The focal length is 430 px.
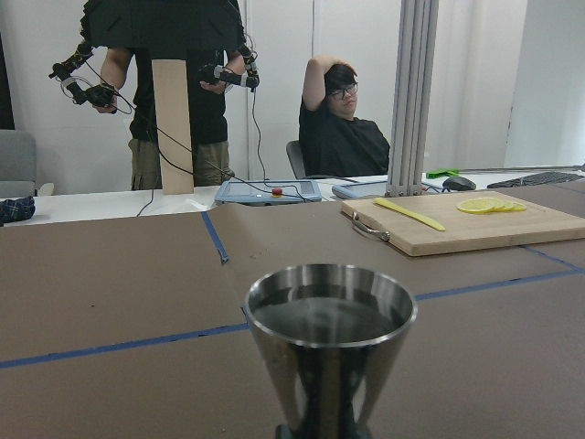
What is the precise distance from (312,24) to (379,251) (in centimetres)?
237.8

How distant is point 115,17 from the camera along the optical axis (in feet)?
3.814

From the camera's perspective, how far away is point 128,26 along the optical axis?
3.848 ft

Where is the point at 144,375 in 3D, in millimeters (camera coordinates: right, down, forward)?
(-112, 116, 320)

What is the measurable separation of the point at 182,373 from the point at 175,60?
1.106m

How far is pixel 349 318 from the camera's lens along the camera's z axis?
0.194m

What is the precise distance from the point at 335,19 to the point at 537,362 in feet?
8.776

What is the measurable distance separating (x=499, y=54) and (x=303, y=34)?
1158mm

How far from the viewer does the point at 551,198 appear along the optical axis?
0.865 meters

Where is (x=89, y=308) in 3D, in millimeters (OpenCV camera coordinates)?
(-201, 86, 419)

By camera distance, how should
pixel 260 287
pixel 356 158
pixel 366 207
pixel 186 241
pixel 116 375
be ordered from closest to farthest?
pixel 260 287
pixel 116 375
pixel 186 241
pixel 366 207
pixel 356 158

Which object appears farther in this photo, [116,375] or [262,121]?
[262,121]

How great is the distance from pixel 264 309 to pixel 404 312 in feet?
0.199

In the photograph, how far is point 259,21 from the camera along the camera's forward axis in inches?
98.12

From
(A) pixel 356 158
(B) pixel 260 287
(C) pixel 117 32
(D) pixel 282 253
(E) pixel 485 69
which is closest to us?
(B) pixel 260 287

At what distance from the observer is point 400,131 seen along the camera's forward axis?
2.623 feet

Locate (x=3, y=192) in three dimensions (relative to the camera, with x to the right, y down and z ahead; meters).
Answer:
(-1.364, -0.139, 1.992)

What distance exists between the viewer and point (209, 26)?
1.222m

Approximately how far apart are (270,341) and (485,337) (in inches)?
11.03

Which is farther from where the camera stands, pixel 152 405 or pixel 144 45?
pixel 144 45

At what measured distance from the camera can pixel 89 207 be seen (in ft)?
3.875

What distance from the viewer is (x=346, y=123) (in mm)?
2007

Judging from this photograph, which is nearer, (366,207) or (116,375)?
(116,375)
